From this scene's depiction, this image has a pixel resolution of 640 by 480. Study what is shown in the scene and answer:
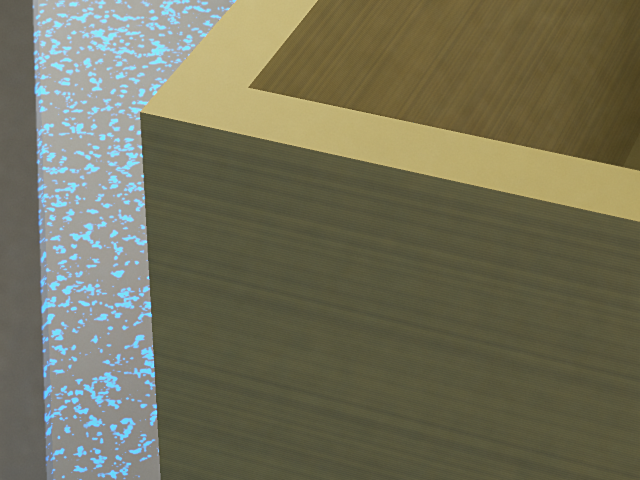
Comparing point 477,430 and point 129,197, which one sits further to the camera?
point 129,197

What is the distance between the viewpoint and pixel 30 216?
1.769 meters

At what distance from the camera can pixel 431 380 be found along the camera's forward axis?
1.196ft

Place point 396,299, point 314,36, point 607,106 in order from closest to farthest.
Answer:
1. point 396,299
2. point 314,36
3. point 607,106

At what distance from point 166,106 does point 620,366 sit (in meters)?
0.088

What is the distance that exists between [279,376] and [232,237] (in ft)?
0.097

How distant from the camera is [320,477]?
0.388m

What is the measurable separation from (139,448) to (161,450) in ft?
0.718

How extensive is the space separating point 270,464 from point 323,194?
0.211 feet

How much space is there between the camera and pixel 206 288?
372mm

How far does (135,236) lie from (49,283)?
0.037 meters

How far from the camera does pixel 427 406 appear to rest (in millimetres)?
368

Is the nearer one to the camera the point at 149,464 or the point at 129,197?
the point at 149,464

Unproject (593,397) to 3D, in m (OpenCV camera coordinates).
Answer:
(0.046, 0.026, 0.353)

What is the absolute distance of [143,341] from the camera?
0.657m

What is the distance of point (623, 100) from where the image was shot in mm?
704

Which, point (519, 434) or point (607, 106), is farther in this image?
point (607, 106)

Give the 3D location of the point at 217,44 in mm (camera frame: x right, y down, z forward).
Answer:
(-18, -35, 374)

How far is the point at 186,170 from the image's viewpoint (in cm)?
35.9

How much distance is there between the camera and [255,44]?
374 mm

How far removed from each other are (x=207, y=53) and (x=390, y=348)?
0.061 metres

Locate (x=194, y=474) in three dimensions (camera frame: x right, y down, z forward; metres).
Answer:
(-0.024, 0.045, 0.400)

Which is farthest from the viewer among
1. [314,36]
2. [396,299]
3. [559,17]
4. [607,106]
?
[607,106]
